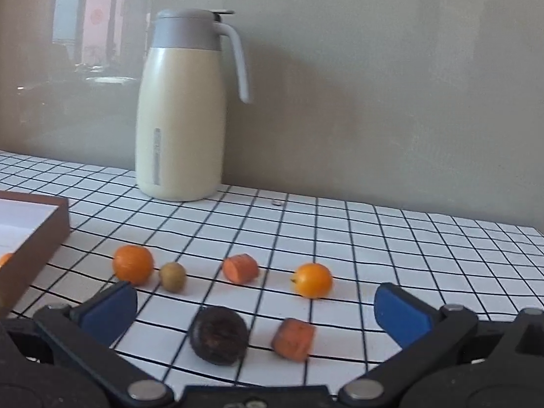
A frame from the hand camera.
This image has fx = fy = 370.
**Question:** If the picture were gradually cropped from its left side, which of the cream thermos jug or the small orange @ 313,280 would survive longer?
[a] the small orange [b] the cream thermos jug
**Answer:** [a]

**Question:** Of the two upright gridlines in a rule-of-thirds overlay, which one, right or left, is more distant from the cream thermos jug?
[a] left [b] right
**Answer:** [b]

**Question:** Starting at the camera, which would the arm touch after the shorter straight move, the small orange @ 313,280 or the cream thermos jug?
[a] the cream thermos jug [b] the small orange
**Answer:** [b]

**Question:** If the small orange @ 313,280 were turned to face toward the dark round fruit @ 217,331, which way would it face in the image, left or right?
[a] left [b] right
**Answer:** [a]

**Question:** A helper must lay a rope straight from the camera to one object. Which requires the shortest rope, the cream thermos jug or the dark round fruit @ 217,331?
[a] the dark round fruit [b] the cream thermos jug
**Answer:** [a]

